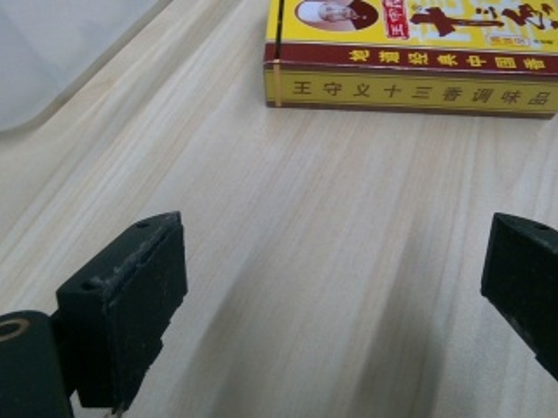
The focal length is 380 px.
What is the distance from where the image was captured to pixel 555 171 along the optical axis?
0.14m

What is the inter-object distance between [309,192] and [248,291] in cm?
4.2

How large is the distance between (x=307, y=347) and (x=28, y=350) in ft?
0.25

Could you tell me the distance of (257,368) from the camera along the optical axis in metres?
0.11

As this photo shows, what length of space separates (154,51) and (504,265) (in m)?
0.17

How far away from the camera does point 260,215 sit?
0.14 m

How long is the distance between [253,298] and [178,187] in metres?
0.05

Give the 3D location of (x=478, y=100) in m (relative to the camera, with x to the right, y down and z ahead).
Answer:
(0.079, -0.043, 0.145)

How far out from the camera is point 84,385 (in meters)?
0.07

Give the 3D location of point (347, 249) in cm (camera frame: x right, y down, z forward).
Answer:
(2.4, 1.4, 12.8)

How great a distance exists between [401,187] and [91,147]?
120 millimetres

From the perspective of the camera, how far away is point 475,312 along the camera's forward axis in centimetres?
11.7

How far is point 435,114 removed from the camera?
153 mm

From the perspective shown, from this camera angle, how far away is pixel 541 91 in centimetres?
13.9

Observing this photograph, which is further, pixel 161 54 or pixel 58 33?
pixel 161 54

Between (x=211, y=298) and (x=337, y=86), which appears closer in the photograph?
(x=211, y=298)

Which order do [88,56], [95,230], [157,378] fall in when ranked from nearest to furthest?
[157,378] < [95,230] < [88,56]

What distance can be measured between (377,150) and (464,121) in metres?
0.04

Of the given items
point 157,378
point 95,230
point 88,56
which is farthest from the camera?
point 88,56

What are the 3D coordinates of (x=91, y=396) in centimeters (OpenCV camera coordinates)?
(-3.3, 3.3, 6.8)

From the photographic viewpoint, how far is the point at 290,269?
4.96 inches

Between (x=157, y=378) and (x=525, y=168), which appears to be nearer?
(x=157, y=378)

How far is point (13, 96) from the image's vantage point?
0.456 ft
